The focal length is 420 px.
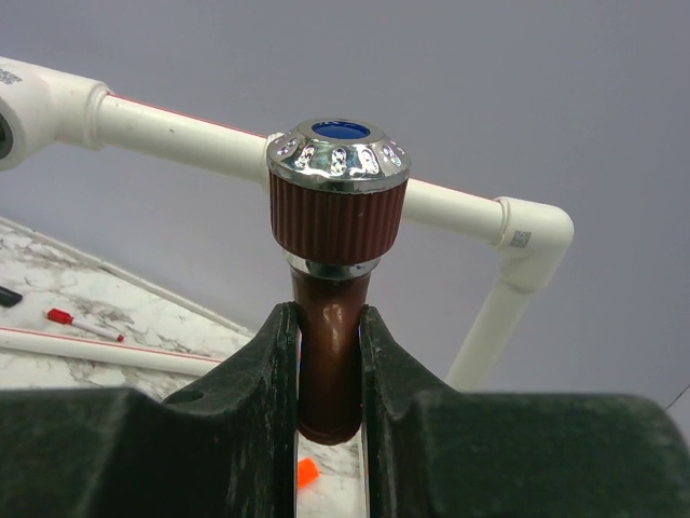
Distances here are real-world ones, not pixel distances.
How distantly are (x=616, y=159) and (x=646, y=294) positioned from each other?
0.165m

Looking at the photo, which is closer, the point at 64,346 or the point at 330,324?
the point at 330,324

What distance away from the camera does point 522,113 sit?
1.455 feet

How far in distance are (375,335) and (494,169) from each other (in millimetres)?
413

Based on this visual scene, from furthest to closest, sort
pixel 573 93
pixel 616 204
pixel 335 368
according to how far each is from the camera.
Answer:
pixel 616 204 > pixel 573 93 > pixel 335 368

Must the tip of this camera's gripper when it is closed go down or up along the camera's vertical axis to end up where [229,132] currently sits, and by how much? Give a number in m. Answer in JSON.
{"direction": "up", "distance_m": 0.084}

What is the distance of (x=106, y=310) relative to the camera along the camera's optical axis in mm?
614

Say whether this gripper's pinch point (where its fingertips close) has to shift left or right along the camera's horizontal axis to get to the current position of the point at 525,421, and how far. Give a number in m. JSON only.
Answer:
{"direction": "right", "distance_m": 0.019}

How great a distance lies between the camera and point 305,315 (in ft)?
0.405

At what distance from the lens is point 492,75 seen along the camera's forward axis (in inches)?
17.17

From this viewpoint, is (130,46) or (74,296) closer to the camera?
(130,46)

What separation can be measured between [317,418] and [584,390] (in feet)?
1.839

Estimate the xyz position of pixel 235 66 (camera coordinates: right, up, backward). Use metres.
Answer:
(-0.137, 0.237, -0.509)

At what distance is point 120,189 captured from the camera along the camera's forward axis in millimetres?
641

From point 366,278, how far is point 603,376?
54.9 cm

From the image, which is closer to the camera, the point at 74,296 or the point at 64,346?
the point at 64,346

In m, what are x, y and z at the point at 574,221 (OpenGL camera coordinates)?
(0.255, 0.045, -0.474)

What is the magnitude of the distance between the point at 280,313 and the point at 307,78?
426 millimetres

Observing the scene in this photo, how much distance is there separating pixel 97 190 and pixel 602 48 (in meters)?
0.691

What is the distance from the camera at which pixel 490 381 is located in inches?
23.28

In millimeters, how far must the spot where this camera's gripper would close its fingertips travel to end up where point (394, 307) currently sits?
440

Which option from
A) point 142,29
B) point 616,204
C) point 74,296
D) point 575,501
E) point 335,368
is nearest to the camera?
point 575,501

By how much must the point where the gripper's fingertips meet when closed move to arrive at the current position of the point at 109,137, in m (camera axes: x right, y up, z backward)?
(-0.109, 0.079, -0.051)

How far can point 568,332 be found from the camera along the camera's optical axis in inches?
20.85

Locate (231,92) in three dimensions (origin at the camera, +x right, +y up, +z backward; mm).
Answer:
(-146, 212, -525)

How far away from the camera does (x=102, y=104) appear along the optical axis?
195 millimetres

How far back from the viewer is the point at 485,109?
0.452 meters
